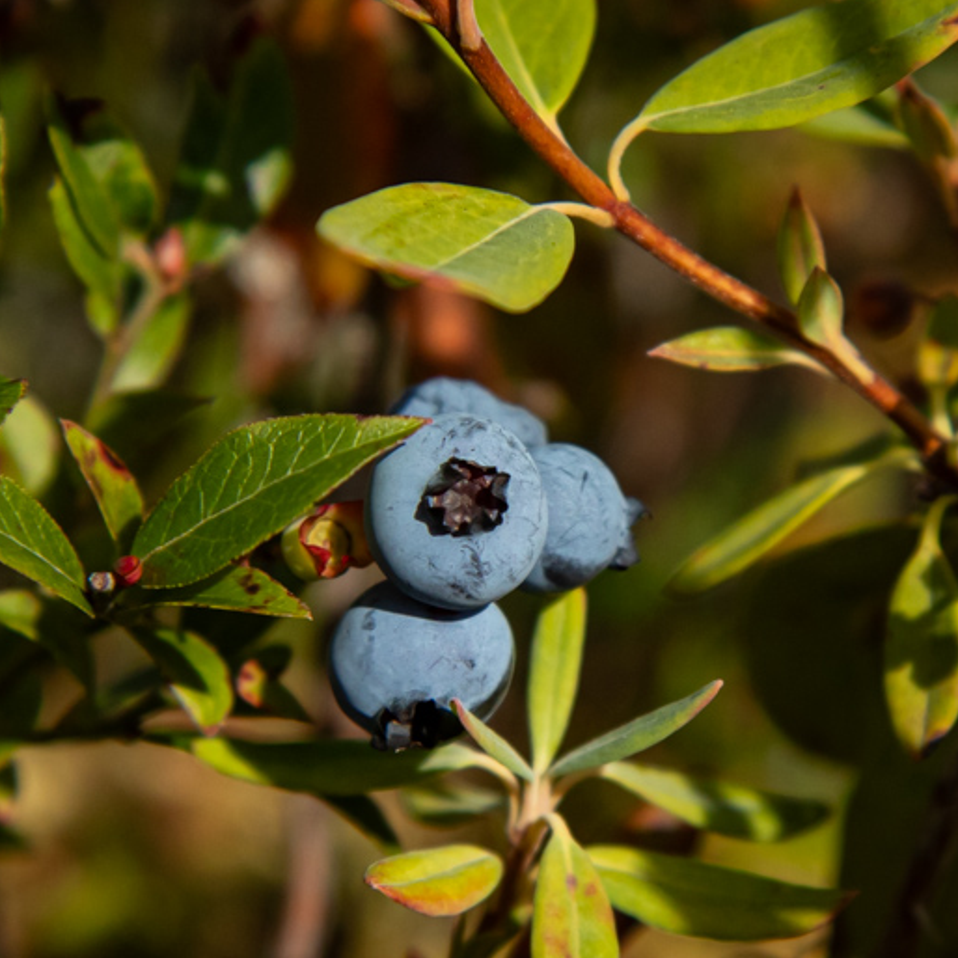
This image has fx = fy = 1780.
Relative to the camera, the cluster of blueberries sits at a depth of 8 cm.
